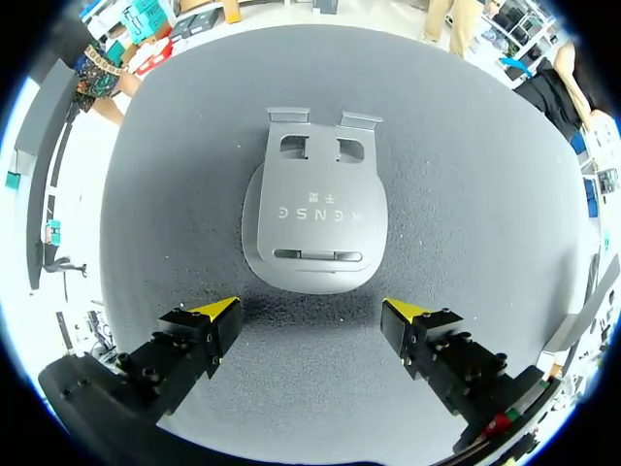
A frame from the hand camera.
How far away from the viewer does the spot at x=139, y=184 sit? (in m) Approximately 0.113 m.
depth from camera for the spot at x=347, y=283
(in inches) Approximately 4.4 in.
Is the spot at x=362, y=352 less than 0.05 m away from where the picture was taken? No.
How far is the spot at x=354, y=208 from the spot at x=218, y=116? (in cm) Approximately 11.4 cm.
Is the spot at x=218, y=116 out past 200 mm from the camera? No.
